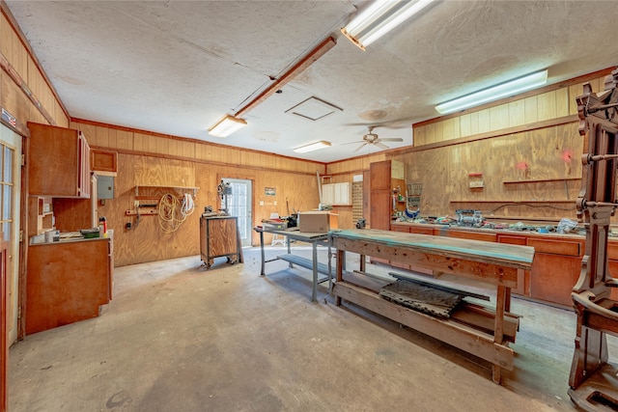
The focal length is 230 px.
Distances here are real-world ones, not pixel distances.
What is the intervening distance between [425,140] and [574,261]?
2.84m

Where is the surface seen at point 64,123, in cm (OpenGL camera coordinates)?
(-408, 137, -381)

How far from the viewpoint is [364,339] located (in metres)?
2.19

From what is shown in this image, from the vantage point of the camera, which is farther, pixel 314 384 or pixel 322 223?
pixel 322 223

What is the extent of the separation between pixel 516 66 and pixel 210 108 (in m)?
4.24

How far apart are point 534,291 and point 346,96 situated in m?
3.65

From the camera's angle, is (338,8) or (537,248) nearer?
(338,8)

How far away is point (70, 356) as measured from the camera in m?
1.97

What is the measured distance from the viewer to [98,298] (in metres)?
2.63

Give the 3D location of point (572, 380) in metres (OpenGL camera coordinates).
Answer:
(1.71, -1.14, -1.49)

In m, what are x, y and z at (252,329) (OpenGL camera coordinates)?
(-0.59, -1.28, -2.38)

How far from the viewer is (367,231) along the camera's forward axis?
302 cm

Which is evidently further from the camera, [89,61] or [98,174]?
[98,174]

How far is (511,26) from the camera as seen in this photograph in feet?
6.84

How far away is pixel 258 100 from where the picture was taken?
348cm

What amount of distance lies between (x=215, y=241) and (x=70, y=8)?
355 centimetres

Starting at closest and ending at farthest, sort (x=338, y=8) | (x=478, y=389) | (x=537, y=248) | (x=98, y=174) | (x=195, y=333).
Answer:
(x=478, y=389)
(x=338, y=8)
(x=195, y=333)
(x=537, y=248)
(x=98, y=174)

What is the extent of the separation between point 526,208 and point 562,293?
1.32m

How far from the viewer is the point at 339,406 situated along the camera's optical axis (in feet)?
4.83

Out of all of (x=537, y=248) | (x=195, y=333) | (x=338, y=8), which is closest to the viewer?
(x=338, y=8)

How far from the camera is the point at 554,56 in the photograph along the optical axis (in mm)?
2516

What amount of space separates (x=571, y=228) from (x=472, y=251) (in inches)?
88.6

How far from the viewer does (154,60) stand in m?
2.55
